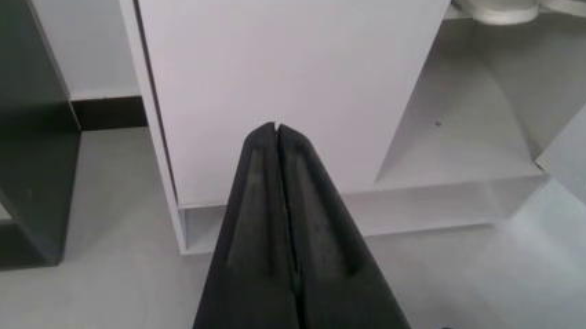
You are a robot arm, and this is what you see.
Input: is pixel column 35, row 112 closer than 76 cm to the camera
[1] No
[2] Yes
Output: [2] Yes
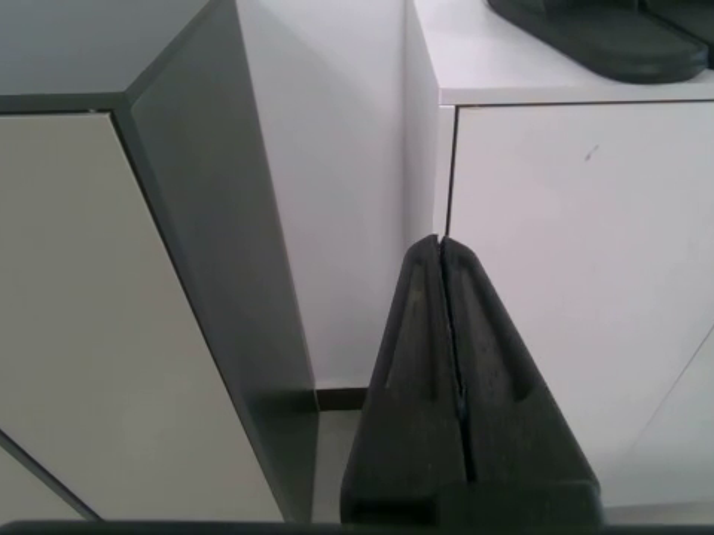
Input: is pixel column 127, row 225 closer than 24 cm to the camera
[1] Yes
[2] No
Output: [2] No
